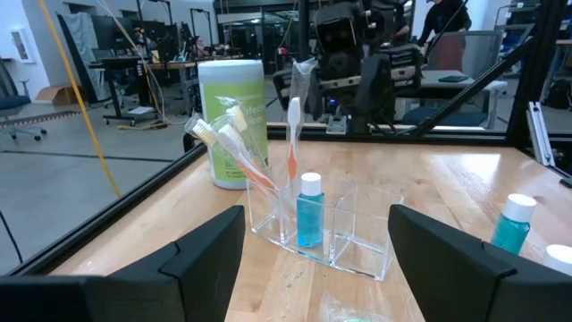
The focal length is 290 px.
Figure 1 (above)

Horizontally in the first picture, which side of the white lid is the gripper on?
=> left
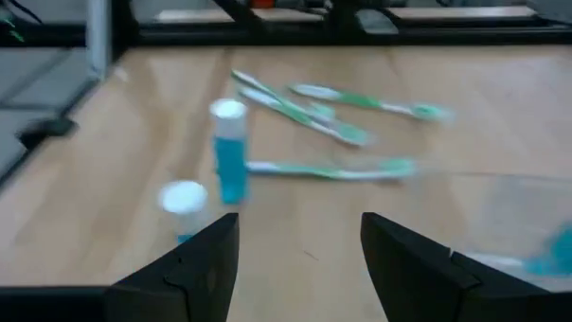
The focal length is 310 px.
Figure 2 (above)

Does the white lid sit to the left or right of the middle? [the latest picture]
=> left
